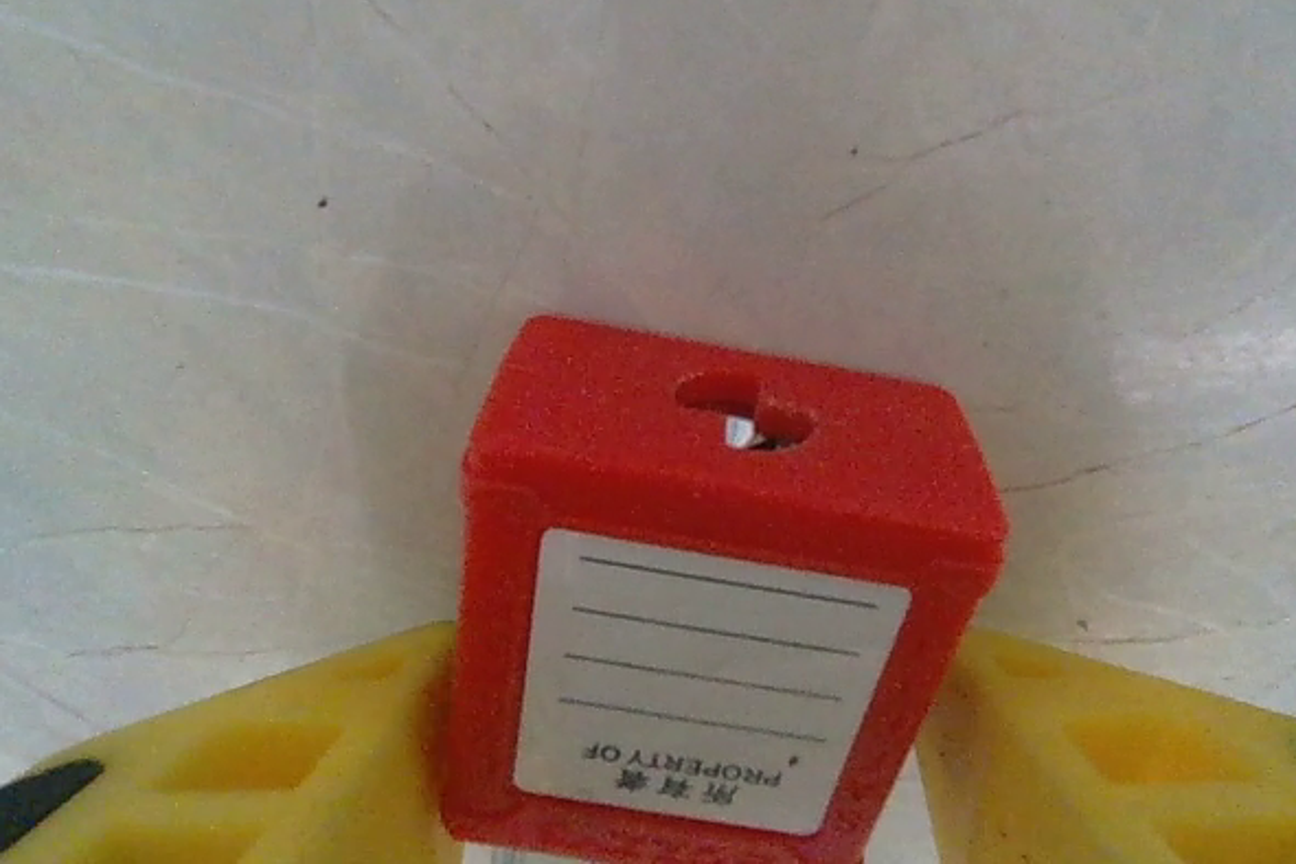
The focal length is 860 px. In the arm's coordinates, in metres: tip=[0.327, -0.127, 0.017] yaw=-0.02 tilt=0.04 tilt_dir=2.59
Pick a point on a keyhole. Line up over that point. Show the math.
Keyhole: pixel (753, 424)
Going straight down, the gripper lands at: (696, 666)
Gap right in the image ~ 0.005 m
Gap up in the image ~ 0.035 m
Image right, in the arm's axes = (cos(yaw), sin(yaw)) = (cos(-0.02), sin(-0.02)) = (1.000, -0.020)
Image up, in the arm's axes = (-sin(yaw), cos(yaw)) = (0.020, 1.000)
Move = gap right * image right + gap up * image up = 0.005 * (1.000, -0.020) + 0.035 * (0.020, 1.000) = (0.006, 0.035) m
Target = tip + move = (0.327, -0.127) + (0.006, 0.035) = (0.333, -0.092) m
Length of the move = sqrt(0.006**2 + 0.035**2) = 0.036 m
Lined up already (within 0.02 m)? 0.036 >= 0.02, so no
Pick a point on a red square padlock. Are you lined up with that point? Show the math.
Red square padlock: pixel (737, 551)
Going straight down, the gripper lands at: (696, 666)
Gap right in the image ~ 0.003 m
Gap up in the image ~ 0.031 m
Image right, in the arm's axes = (cos(yaw), sin(yaw)) = (cos(-0.02), sin(-0.02)) = (1.000, -0.020)
Image up, in the arm's axes = (-sin(yaw), cos(yaw)) = (0.020, 1.000)
Move = gap right * image right + gap up * image up = 0.003 * (1.000, -0.020) + 0.031 * (0.020, 1.000) = (0.004, 0.031) m
Target = tip + move = (0.327, -0.127) + (0.004, 0.031) = (0.331, -0.096) m
Length of the move = sqrt(0.004**2 + 0.031**2) = 0.031 m
Lined up (within 0.02 m)? 0.031 >= 0.02, so no
